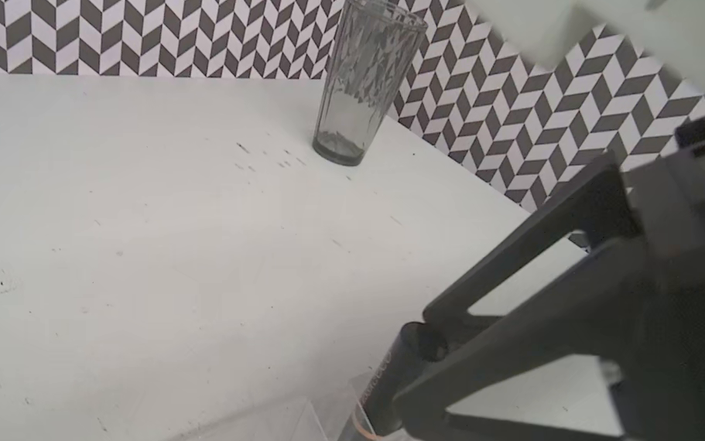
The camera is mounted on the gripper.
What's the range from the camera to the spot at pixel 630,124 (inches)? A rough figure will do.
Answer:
26in
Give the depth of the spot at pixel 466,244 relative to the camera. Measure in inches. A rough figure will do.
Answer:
22in
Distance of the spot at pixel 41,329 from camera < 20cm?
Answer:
No
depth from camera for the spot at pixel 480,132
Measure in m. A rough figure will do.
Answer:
0.77m
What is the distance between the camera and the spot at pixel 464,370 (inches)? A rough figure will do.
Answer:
6in
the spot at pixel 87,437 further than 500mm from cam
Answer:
No
